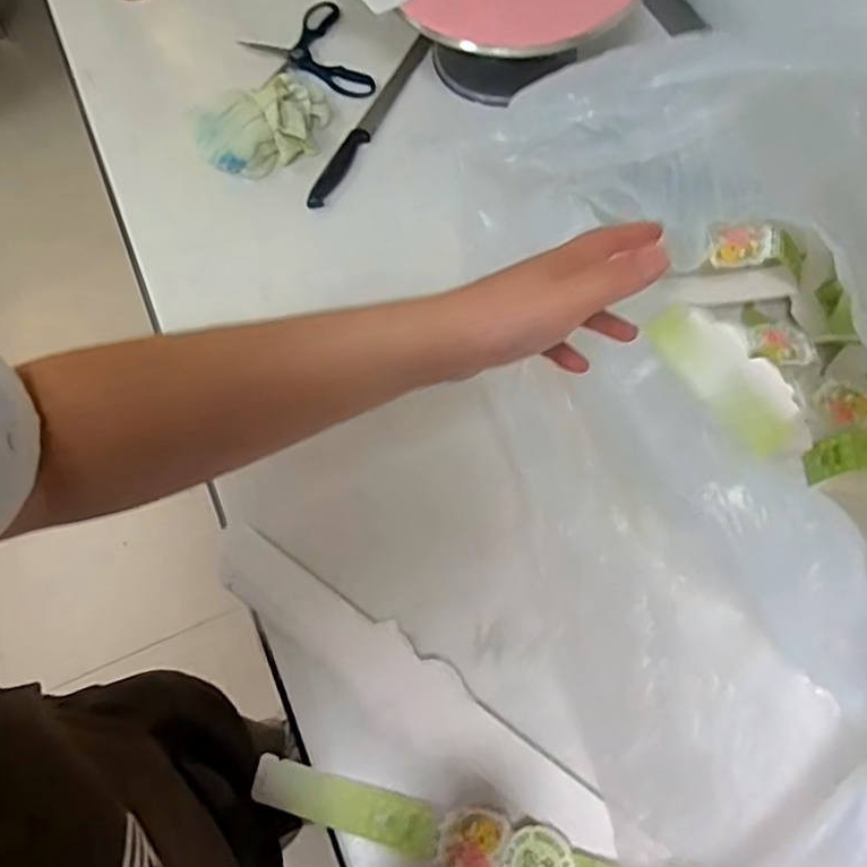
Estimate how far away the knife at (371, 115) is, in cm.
85.9
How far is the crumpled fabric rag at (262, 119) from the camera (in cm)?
83.7
